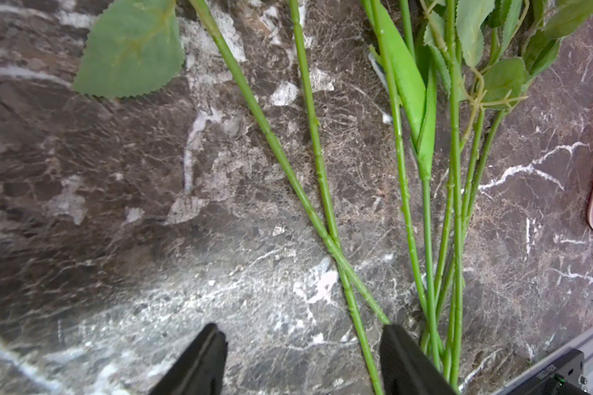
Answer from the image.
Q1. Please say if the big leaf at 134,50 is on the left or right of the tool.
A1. left

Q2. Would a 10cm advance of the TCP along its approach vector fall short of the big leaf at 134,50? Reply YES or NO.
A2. NO.

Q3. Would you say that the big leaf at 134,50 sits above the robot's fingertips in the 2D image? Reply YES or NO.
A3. YES.

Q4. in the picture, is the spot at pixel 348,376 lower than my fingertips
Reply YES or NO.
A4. YES.

